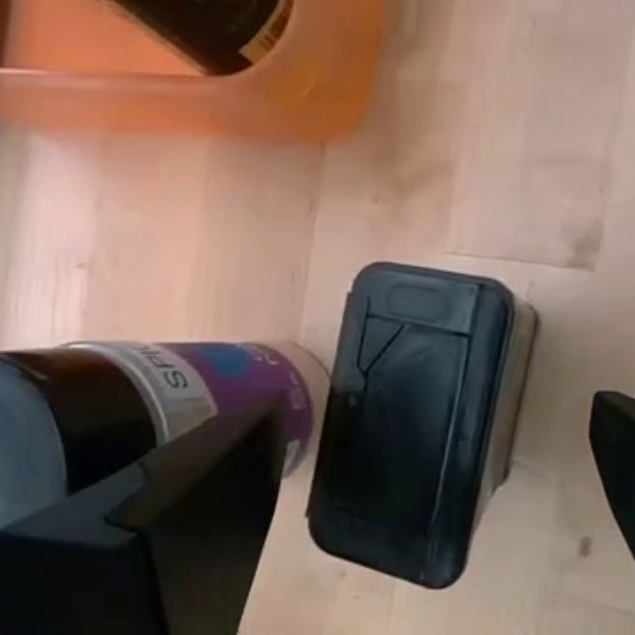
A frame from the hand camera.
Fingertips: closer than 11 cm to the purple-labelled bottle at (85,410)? Yep
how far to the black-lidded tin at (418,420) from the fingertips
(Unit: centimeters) 1.1 cm
